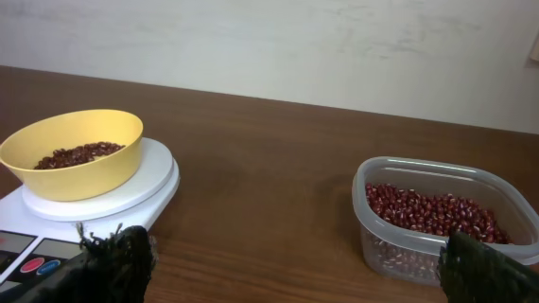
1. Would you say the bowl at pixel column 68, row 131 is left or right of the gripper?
left
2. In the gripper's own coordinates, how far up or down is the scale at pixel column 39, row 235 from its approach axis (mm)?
125 mm down
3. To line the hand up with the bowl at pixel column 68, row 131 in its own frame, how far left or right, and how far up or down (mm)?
262 mm left, 70 mm down
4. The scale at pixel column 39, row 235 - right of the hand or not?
no
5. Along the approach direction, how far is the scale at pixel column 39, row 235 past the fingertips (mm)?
135 mm
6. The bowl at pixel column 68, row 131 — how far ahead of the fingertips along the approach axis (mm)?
237 mm
